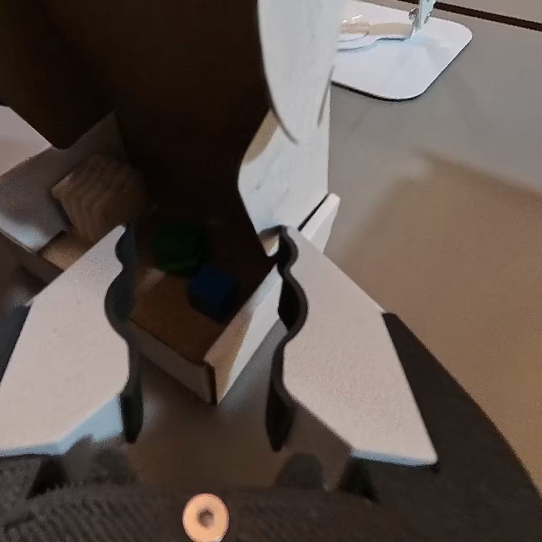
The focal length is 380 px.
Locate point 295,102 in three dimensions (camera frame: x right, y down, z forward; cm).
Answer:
(0.6, -4.6, 10.4)

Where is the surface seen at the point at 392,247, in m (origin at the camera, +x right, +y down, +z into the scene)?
(0.070, -0.015, 0.244)

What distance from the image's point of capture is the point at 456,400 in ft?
0.255

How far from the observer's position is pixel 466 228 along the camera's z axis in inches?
10.09

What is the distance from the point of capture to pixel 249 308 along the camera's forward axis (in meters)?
0.149

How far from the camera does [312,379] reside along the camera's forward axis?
7.7cm

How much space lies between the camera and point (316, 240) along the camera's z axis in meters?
0.189

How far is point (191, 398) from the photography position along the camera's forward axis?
17.8cm

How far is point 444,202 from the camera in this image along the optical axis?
10.59 inches

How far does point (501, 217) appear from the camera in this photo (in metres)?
0.264

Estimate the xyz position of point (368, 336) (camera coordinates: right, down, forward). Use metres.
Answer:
(0.020, 0.014, 0.089)

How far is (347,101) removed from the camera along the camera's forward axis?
1.094 ft

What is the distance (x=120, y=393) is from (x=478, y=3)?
0.562 m
